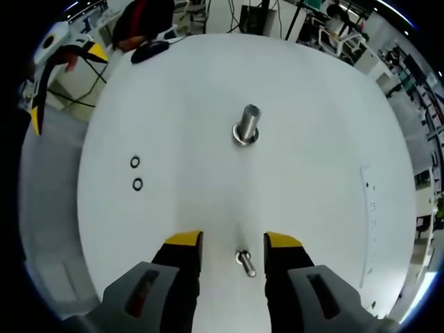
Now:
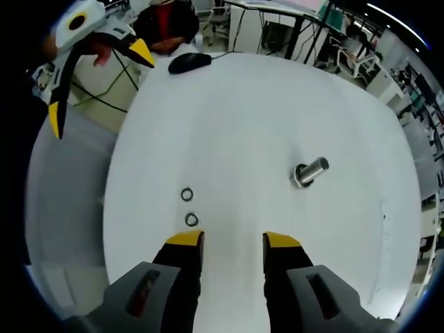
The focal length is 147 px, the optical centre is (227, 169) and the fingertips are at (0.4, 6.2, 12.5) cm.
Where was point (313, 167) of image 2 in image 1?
[245, 117]
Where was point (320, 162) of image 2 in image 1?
[248, 109]
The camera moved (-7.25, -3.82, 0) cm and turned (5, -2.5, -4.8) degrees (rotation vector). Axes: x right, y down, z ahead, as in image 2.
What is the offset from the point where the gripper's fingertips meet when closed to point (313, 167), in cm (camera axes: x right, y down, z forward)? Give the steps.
Same point in image 1: (245, 117)
Lens distortion: too large to triangulate
Depth by eye ≈ 15.6 cm
Right of the camera ≈ 10.4 cm
Down from the camera ≈ -0.3 cm
Offset = (right, down, depth) - fingertips = (10.4, -0.3, 15.6) - (0.4, 6.2, 12.5) = (10.0, -6.5, 3.1) cm
Between the fingers? no
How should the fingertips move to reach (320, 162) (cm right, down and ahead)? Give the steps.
Same point in image 1: (248, 109)
Lens distortion: too large to triangulate
Depth by eye ≈ 14.6 cm
Right of the camera ≈ 10.8 cm
Down from the camera ≈ -0.8 cm
Offset = (right, down, depth) - fingertips = (10.8, -0.8, 14.6) - (0.4, 6.2, 12.5) = (10.4, -7.0, 2.1) cm
Between the fingers? no
